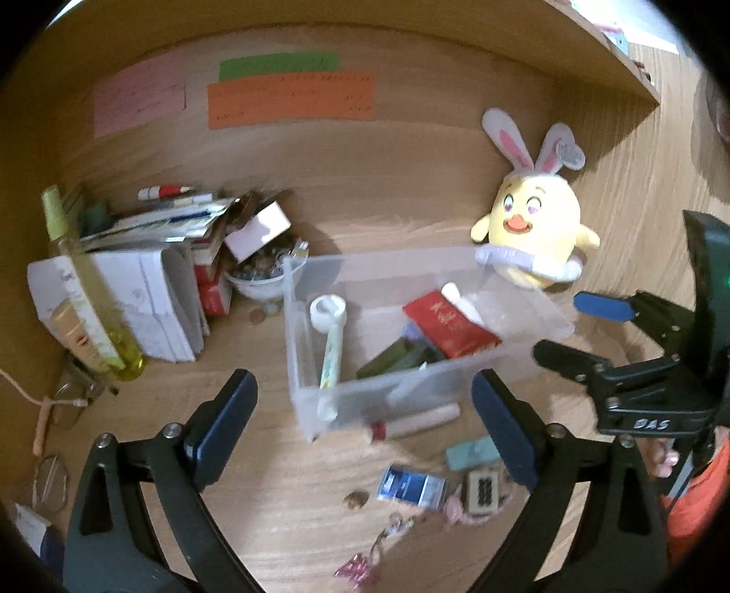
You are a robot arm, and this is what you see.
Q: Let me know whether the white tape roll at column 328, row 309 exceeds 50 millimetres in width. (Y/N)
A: N
